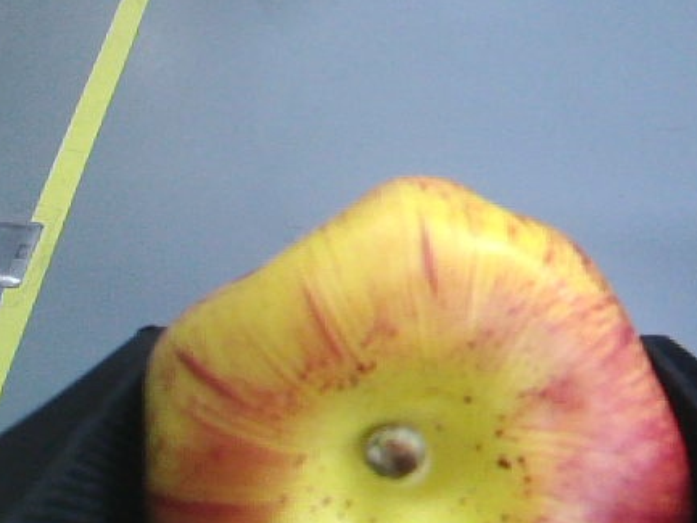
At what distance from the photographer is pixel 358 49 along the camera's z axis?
1.480 metres

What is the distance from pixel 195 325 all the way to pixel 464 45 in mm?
1445

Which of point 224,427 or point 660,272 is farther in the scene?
point 660,272

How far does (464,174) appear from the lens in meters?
1.336

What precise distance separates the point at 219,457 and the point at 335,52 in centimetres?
144.4

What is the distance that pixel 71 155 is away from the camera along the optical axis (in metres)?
1.403

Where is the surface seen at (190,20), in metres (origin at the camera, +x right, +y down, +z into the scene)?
(-0.308, -0.473, 1.549)

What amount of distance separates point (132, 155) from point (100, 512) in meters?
1.358

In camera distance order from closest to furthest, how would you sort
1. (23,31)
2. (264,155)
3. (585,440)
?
(585,440) < (264,155) < (23,31)

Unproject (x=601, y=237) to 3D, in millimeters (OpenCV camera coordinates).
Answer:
(403, -37, 1245)

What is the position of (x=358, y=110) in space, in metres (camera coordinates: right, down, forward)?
(0.016, -0.271, 1.407)

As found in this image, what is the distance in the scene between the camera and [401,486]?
0.323ft

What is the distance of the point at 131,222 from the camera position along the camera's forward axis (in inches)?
52.19

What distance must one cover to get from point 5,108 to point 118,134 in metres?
0.223

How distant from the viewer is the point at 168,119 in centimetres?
142.8

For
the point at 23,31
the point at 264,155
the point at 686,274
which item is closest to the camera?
the point at 686,274

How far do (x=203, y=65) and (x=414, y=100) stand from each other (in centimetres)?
40.4

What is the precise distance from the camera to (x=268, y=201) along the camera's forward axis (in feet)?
4.352

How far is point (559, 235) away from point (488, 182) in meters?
1.230

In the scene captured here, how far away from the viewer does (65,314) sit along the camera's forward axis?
1.254 m

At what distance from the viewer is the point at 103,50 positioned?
1.526 meters

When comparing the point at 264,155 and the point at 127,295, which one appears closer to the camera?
the point at 127,295
